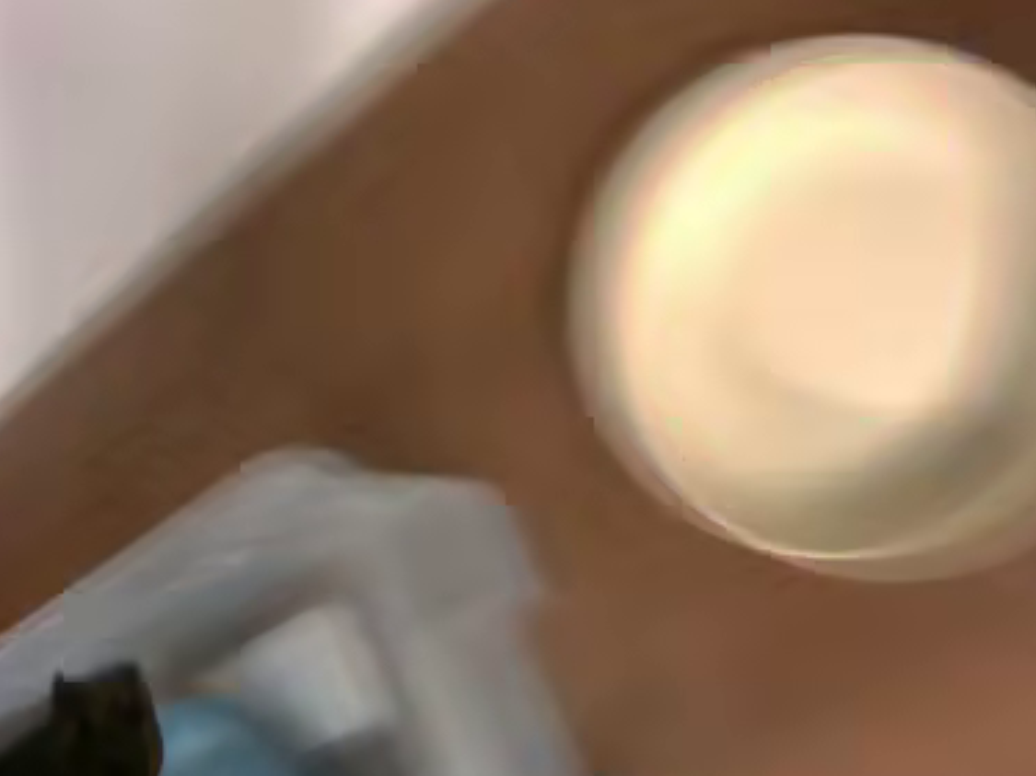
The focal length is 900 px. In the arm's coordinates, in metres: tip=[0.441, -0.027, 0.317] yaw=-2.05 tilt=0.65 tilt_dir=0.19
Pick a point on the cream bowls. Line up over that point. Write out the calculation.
Cream bowls: pixel (857, 302)
Spot straight below the gripper: (910, 510)
Offset right in the image ≈ -0.021 m
Offset up in the image ≈ 0.090 m
Image right, in the arm's axes = (cos(yaw), sin(yaw)) = (cos(-2.05), sin(-2.05)) = (-0.461, -0.887)
Image up, in the arm's axes = (-sin(yaw), cos(yaw)) = (0.887, -0.461)
Move = offset right × image right + offset up × image up = -0.021 × (-0.461, -0.887) + 0.090 × (0.887, -0.461) = (0.090, -0.023) m
Target = tip + move = (0.441, -0.027) + (0.090, -0.023) = (0.531, -0.050) m
Length of the move = √(0.090² + (-0.023)²) = 0.093 m
Already lined up (within 0.02 m)? 0.093 ≥ 0.02, so no
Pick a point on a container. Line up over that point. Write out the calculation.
Container: pixel (346, 608)
Spot straight below the gripper: (910, 510)
Offset right in the image ≈ -0.306 m
Offset up in the image ≈ -0.069 m
Image right, in the arm's axes = (cos(yaw), sin(yaw)) = (cos(-2.05), sin(-2.05)) = (-0.461, -0.887)
Image up, in the arm's axes = (-sin(yaw), cos(yaw)) = (0.887, -0.461)
Move = offset right × image right + offset up × image up = -0.306 × (-0.461, -0.887) + (-0.069) × (0.887, -0.461) = (0.080, 0.303) m
Target = tip + move = (0.441, -0.027) + (0.080, 0.303) = (0.521, 0.276) m
Length of the move = √(0.080² + 0.303²) = 0.313 m
Already lined up (within 0.02 m)? 0.313 ≥ 0.02, so no
